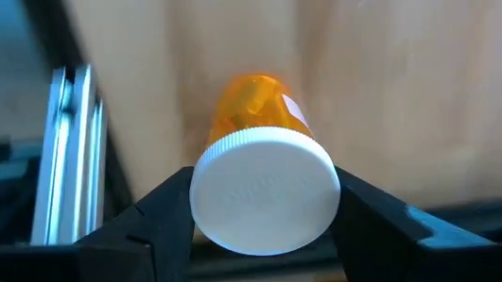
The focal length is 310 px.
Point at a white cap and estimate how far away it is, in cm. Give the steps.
Location: (266, 186)
Edge pixels: (190, 190), (339, 190)
Apparent size = 339 − 190 = 149 px
Physical size ≈ 4.2 cm
Distance = focal length × physical size / apparent size = 310 × 4.2 / 149 = 8.7 cm
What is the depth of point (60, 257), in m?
0.034
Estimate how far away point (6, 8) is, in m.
0.160
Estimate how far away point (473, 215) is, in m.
0.158
